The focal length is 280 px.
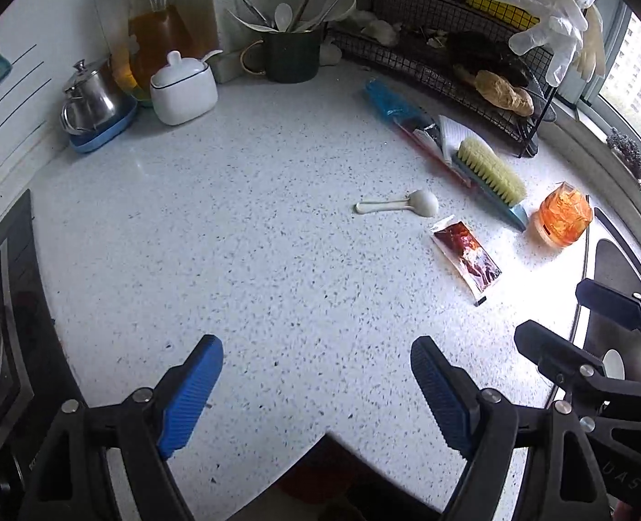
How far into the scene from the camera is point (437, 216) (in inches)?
9.43

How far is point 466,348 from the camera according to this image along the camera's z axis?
7.22 inches

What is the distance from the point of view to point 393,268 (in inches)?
8.36

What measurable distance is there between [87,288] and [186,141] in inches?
7.67

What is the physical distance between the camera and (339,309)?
19.5 cm

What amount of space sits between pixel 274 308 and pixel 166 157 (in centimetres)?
21.6

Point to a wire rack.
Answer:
(470, 60)

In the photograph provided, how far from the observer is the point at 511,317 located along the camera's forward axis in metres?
0.195

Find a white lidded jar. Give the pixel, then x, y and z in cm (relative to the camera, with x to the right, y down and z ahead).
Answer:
(183, 87), at (-15.6, -19.8, 24.8)

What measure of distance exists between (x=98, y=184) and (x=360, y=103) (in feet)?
1.132

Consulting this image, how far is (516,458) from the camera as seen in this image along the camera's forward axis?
0.452 feet

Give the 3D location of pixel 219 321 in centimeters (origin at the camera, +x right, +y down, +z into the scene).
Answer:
(-7.1, 4.3, 18.7)

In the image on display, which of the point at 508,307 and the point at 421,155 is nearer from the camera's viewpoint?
the point at 508,307

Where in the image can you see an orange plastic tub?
(566,220)

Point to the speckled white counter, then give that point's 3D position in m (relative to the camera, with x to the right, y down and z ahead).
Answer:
(242,228), at (-0.064, -0.026, 0.223)

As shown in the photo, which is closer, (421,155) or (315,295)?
(315,295)

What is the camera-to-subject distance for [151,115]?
1.014ft

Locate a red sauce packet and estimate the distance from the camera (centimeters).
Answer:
[466, 256], 21.7 centimeters

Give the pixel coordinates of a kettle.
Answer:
[86,101]

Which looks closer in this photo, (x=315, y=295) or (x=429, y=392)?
(x=429, y=392)

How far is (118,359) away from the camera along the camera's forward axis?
6.47 inches

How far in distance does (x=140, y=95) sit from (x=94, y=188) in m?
0.174

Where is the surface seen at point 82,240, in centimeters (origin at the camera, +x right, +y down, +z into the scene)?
(-24.6, -2.1, 21.0)
